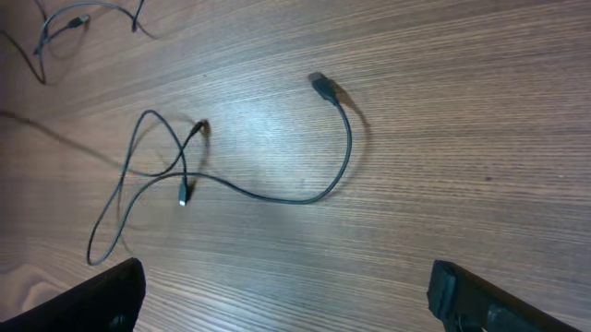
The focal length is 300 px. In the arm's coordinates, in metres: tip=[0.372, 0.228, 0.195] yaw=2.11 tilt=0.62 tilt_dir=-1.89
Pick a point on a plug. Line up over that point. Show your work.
Plug: at (319, 87)
Where the gripper would land: (387, 208)
Offset right in the image ≈ -0.065 m
Offset up in the image ≈ 0.121 m
Image right, in the arm's axes = (cos(yaw), sin(yaw)) = (cos(2.11), sin(2.11)) = (-0.513, 0.858)
Image up, in the arm's axes = (-sin(yaw), cos(yaw)) = (-0.858, -0.513)
Move = offset right · image right + offset up · image up = -0.065 · (-0.513, 0.858) + 0.121 · (-0.858, -0.513) = (-0.070, -0.118) m
Target = tip + move = (0.372, 0.228) + (-0.070, -0.118) = (0.302, 0.110) m
Length of the move = √((-0.070)² + (-0.118)²) = 0.137 m
Lined up already (within 0.02 m)? 0.137 ≥ 0.02, so no
